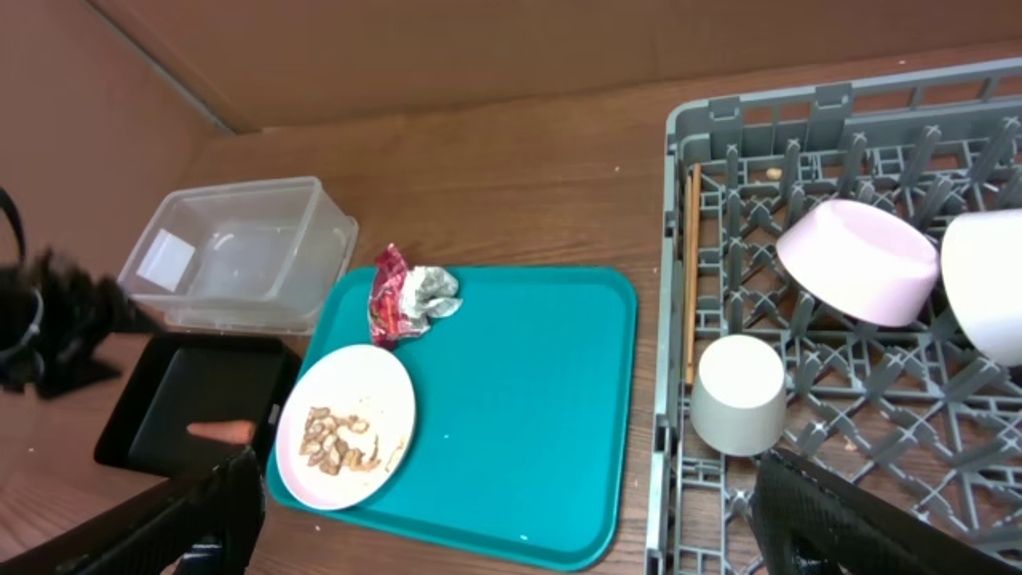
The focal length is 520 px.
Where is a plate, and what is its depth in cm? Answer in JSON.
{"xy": [356, 384], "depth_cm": 62.1}
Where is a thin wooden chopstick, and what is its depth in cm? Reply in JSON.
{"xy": [697, 168], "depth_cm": 57.1}
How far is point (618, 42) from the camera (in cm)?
65.9
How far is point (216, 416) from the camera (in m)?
0.691
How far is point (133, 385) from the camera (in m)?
0.736
